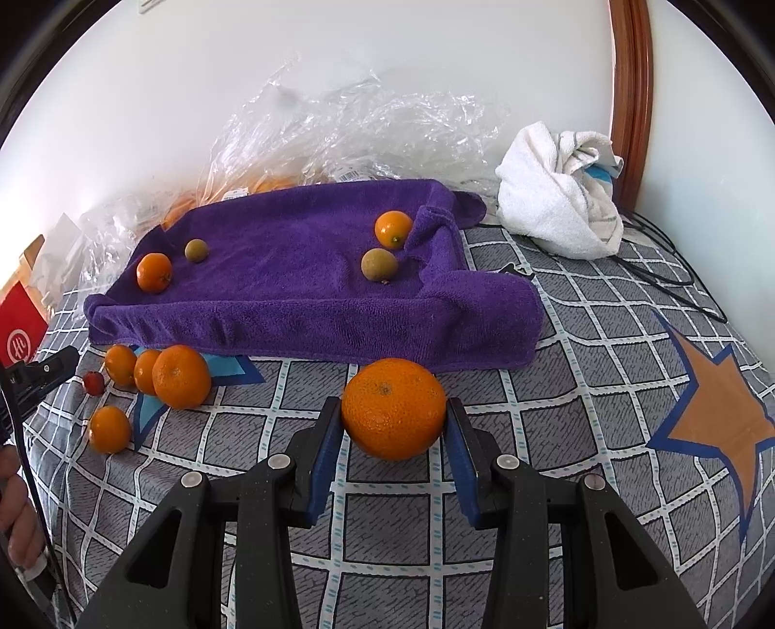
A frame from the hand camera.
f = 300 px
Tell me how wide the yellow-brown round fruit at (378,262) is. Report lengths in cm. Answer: about 2.6 cm
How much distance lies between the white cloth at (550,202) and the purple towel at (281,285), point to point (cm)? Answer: about 23.2 cm
